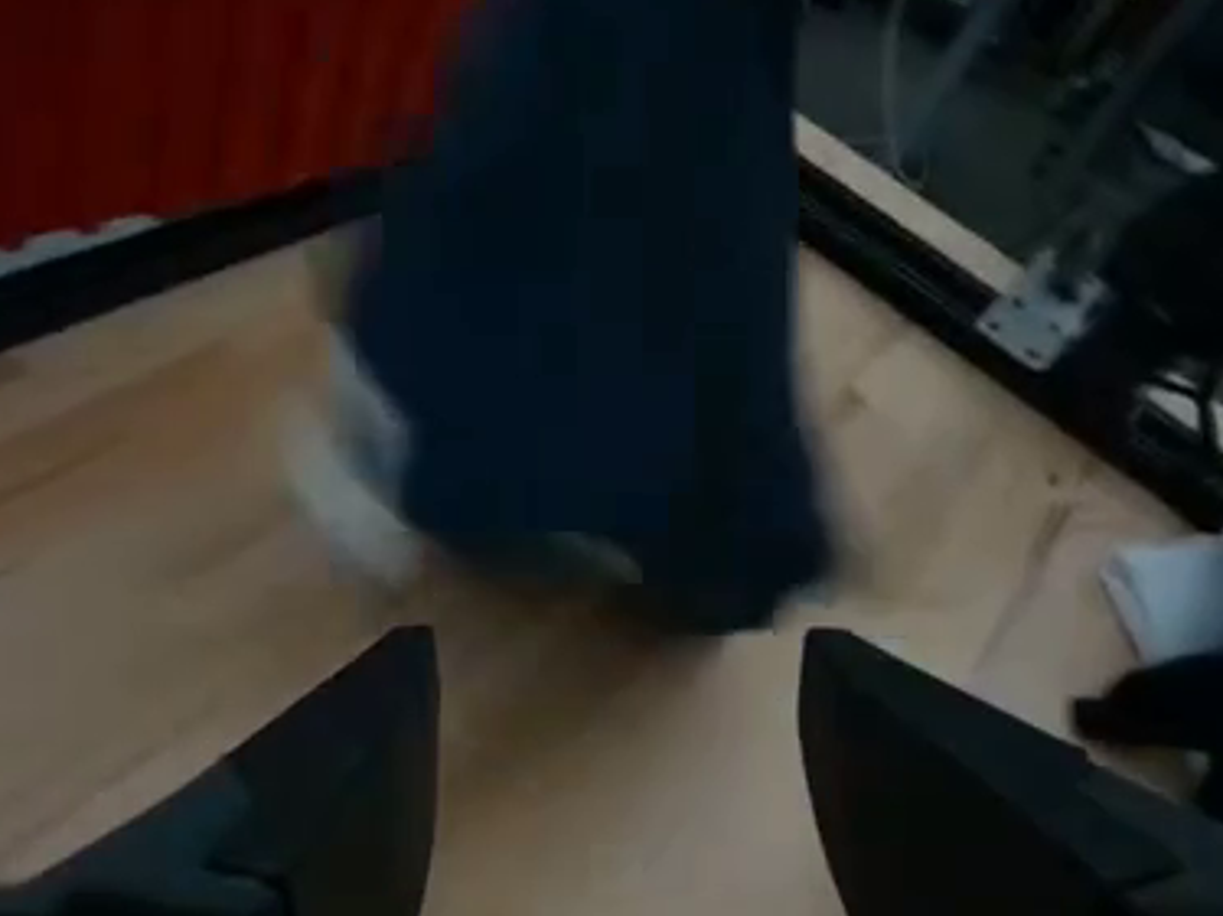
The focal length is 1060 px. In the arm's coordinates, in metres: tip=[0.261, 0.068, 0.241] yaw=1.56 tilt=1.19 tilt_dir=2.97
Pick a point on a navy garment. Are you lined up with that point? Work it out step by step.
Navy garment: at (572, 298)
Spot straight below the gripper: below the image
Error right in the image ≈ 0.022 m
Error up in the image ≈ 0.180 m
Image right, in the arm's axes = (cos(yaw), sin(yaw)) = (cos(1.56), sin(1.56)) = (0.011, 1.000)
Image up, in the arm's axes = (-sin(yaw), cos(yaw)) = (-1.000, 0.011)
Move = error right × image right + error up × image up = 0.022 × (0.011, 1.000) + 0.180 × (-1.000, 0.011) = (-0.180, 0.024) m
Goal = tip + move = (0.261, 0.068) + (-0.180, 0.024) = (0.081, 0.092) m
Length of the move = √((-0.180)² + 0.024²) = 0.182 m
Lined up (within 0.02 m)? 0.182 ≥ 0.02, so no
